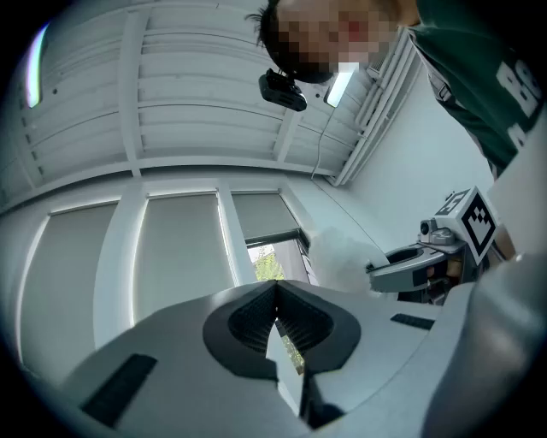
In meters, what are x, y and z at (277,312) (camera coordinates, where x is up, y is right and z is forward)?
(-0.082, 0.003, 0.099)

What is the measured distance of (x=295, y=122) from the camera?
4.002 ft

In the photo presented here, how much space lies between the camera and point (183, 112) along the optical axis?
2.756 ft

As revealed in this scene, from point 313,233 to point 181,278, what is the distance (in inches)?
47.94

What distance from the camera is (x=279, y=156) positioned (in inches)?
58.01

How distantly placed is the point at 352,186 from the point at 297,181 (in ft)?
4.110

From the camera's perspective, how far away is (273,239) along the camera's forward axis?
1314mm

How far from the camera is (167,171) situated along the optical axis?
108.8 cm

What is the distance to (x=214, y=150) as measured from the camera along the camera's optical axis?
1.243 m

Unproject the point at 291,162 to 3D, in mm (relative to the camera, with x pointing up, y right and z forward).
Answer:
(844, 246, 1798)

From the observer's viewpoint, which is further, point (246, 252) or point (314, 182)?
point (314, 182)

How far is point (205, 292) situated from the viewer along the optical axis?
0.739 m

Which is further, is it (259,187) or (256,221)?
(259,187)

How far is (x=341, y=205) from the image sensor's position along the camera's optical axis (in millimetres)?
1698

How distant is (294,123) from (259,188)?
0.870 m

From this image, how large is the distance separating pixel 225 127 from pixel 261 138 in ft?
1.454

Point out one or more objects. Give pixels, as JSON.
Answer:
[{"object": "duster", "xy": [342, 257]}]

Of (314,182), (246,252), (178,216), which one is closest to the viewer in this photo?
(246,252)
